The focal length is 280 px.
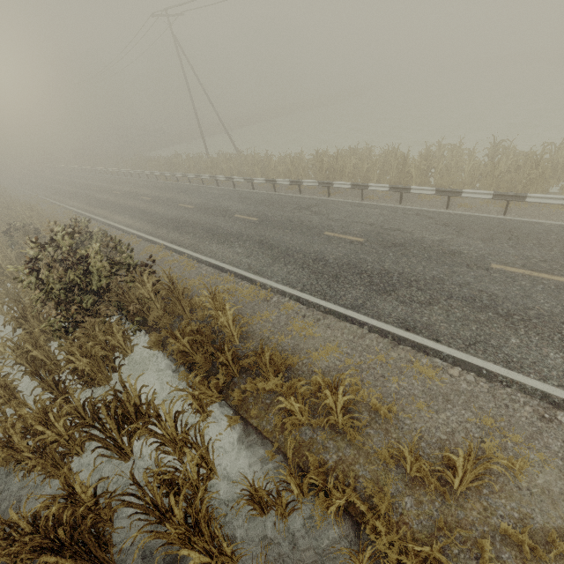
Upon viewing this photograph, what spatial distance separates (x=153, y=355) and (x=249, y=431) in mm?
4313

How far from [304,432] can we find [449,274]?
6115 millimetres

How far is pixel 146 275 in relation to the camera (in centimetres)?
876

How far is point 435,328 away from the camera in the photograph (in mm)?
6930

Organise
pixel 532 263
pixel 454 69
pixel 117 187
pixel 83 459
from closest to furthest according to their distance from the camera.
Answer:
pixel 83 459 < pixel 532 263 < pixel 117 187 < pixel 454 69

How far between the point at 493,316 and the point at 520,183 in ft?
29.6

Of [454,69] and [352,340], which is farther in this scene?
[454,69]

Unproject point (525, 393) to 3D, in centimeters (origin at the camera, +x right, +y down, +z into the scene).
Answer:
(472, 216, 546)

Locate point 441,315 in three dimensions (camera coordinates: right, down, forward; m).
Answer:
(4.06, 0.84, 7.20)

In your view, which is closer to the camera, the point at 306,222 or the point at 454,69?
the point at 306,222

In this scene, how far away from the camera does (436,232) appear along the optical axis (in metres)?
10.3

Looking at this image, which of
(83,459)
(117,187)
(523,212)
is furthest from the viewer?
(117,187)

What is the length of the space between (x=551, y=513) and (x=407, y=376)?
108 inches

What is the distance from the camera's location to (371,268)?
9.27 m

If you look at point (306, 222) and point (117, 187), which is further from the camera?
point (117, 187)

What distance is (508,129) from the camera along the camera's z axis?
2258cm

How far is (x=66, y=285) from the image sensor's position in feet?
25.7

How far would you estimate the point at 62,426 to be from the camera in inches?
228

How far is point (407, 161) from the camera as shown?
13.9 meters
